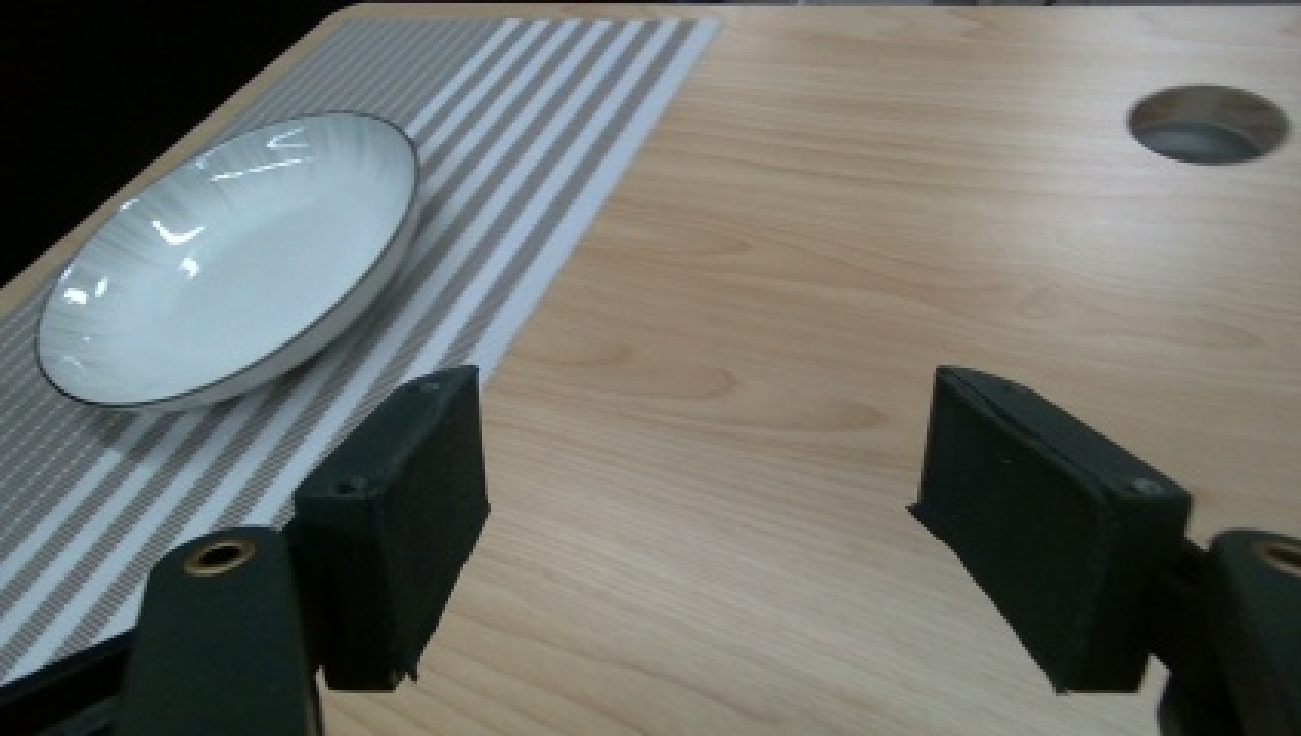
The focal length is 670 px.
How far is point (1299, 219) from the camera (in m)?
0.21
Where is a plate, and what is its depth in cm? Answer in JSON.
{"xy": [240, 262], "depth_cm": 33.3}
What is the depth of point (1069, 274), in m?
0.22
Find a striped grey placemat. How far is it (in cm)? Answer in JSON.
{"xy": [526, 99], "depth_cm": 36.3}
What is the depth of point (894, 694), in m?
0.16
